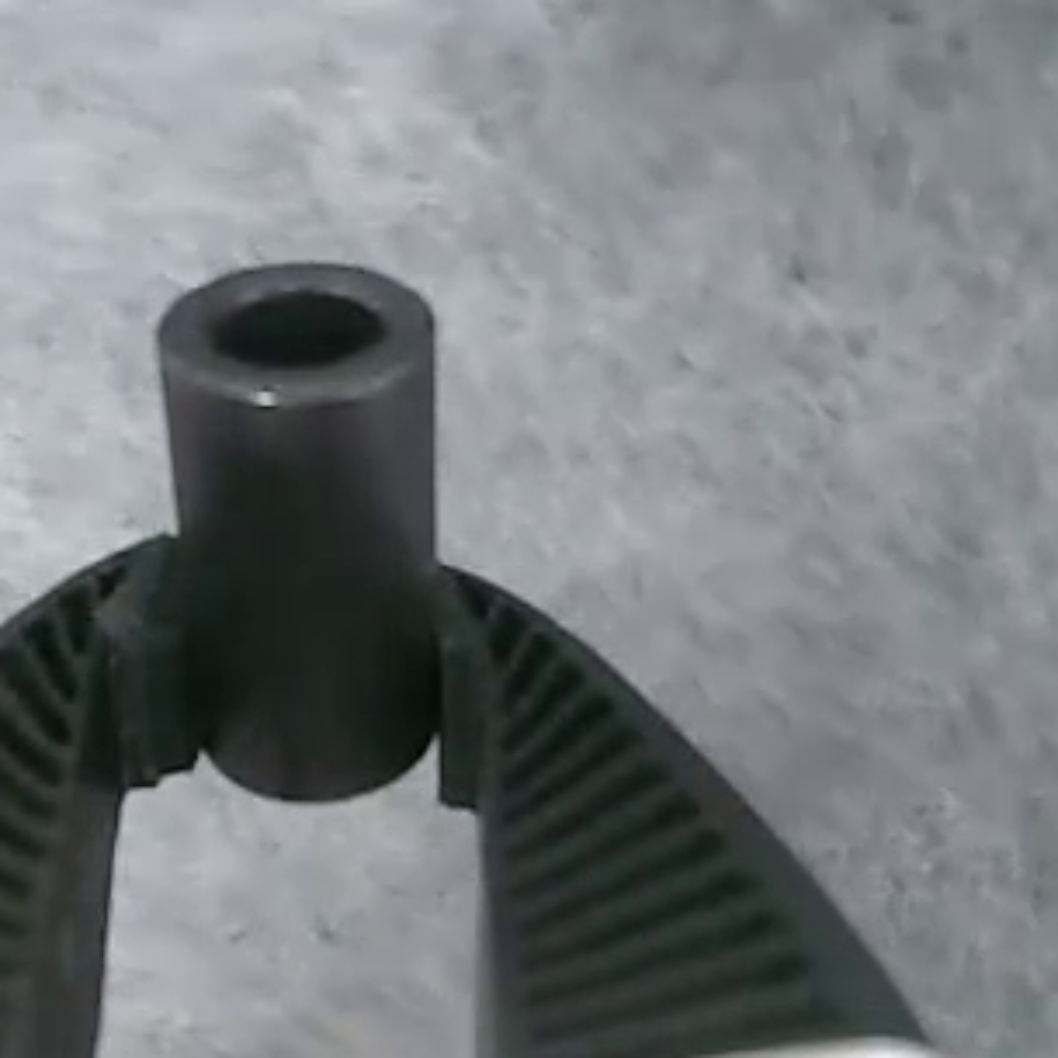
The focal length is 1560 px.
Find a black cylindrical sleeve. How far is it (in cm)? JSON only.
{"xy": [293, 497], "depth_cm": 10.8}
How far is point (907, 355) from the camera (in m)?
0.220
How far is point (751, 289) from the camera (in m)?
0.222
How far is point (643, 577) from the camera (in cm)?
22.5
